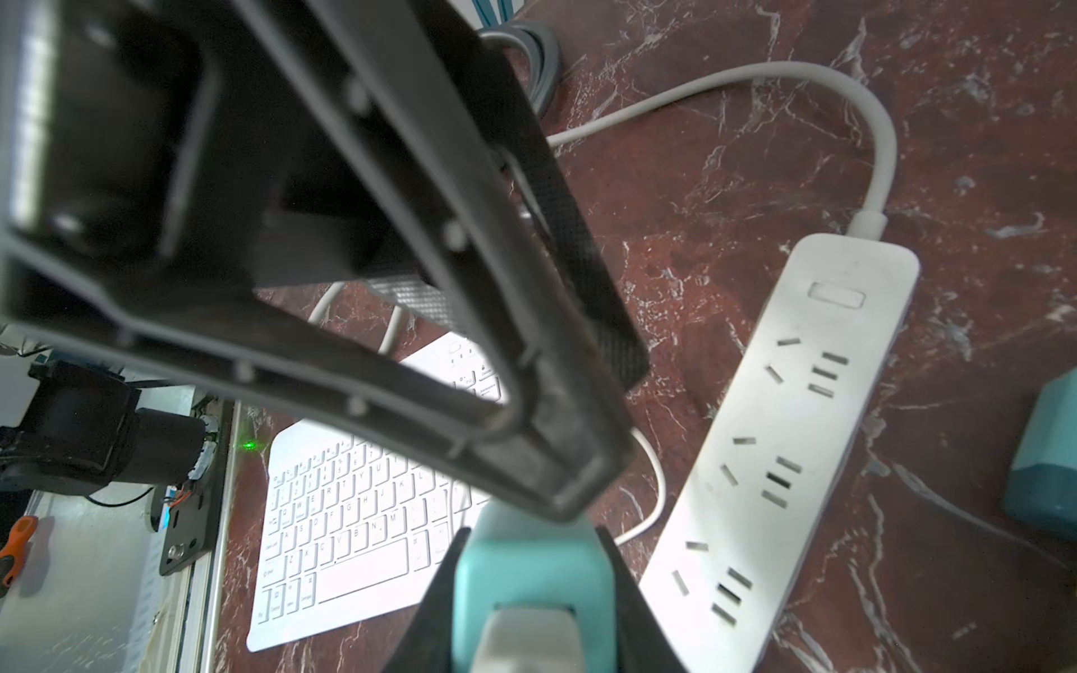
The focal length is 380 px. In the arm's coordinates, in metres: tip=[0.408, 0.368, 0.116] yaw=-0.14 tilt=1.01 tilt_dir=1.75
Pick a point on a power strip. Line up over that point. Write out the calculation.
Power strip: pixel (775, 442)
Spot straight below the gripper: (625, 543)
Offset right in the picture ≈ 0.066 m
Offset up in the picture ≈ 0.033 m
Picture right, in the arm's axes = (cos(yaw), sin(yaw)) = (cos(-0.14), sin(-0.14)) = (0.990, -0.140)
Picture up, in the arm's axes = (-sin(yaw), cos(yaw)) = (0.140, 0.990)
Move = offset right × picture right + offset up × picture up = 0.066 × (0.990, -0.140) + 0.033 × (0.140, 0.990) = (0.070, 0.023) m
Goal = tip + move = (0.408, 0.368) + (0.070, 0.023) = (0.478, 0.391) m
Length of the move = √(0.070² + 0.023²) = 0.074 m
Lined up already (within 0.02 m)? 0.074 ≥ 0.02, so no
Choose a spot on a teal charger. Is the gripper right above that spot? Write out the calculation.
Teal charger: pixel (523, 573)
Spot straight below the gripper: (625, 543)
Offset right in the picture ≈ 0.017 m, ignoring height (the point only appears left of the landing spot because of the viewpoint)
Offset up in the picture ≈ -0.003 m
Picture right, in the arm's axes = (cos(yaw), sin(yaw)) = (cos(-0.14), sin(-0.14)) = (0.990, -0.140)
Picture up, in the arm's axes = (-sin(yaw), cos(yaw)) = (0.140, 0.990)
Move = offset right × picture right + offset up × picture up = 0.017 × (0.990, -0.140) + (-0.003) × (0.140, 0.990) = (0.016, -0.005) m
Goal = tip + move = (0.408, 0.368) + (0.016, -0.005) = (0.424, 0.363) m
Length of the move = √(0.016² + (-0.005)²) = 0.017 m
Lined up (within 0.02 m)? 0.017 < 0.02, so yes
